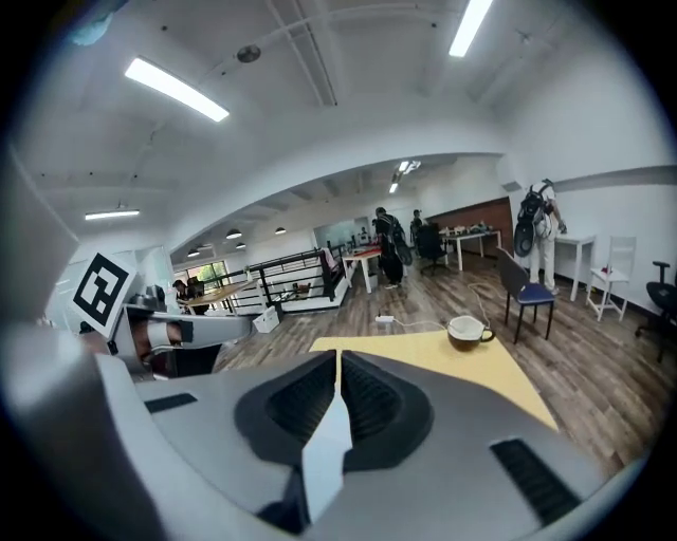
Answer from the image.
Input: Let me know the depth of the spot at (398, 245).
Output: 113.8 in
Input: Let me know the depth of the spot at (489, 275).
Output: 95.5 in
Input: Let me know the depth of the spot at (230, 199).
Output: 105.5 in
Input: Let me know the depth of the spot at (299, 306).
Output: 116.1 in
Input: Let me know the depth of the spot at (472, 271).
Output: 112.4 in
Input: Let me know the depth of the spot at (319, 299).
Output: 120.9 in
